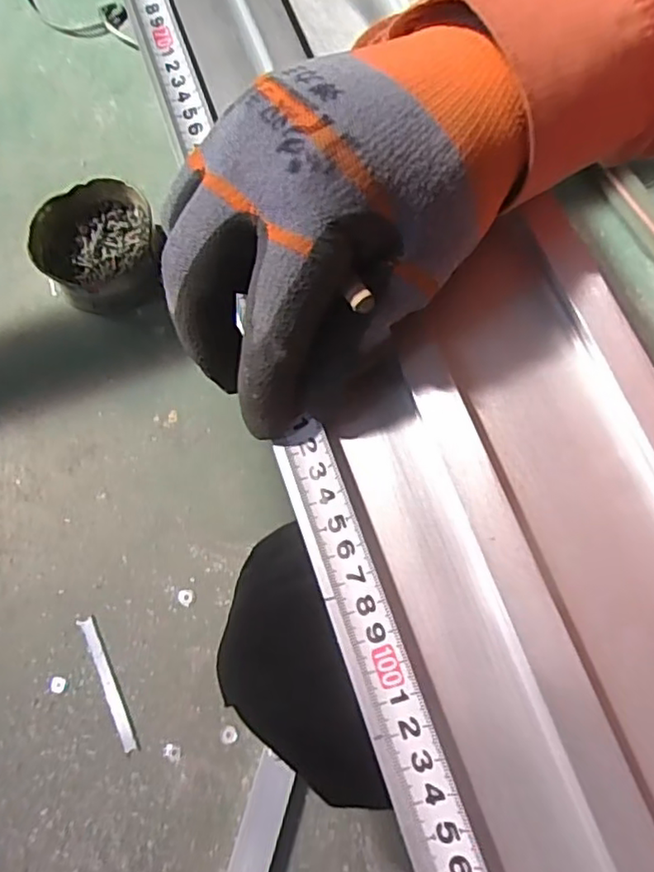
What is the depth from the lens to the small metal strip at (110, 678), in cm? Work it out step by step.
Edge pixels: (84, 620), (134, 752)
True size across the view: about 16.1 cm
Size in pixels = sqrt((134 - 84)^2 + (752 - 620)^2) = 141 px
Focal length: about 620 px
Depth = focal length * true size / size in pixels = 620 * 16.1 / 141 = 70.8 cm
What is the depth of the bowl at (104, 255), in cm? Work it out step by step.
Edge pixels: (26, 246), (163, 246)
True size across the view: about 18.9 cm
Size in pixels = 163 - 26 = 137 px
Depth = focal length * true size / size in pixels = 620 * 18.9 / 137 = 85.5 cm
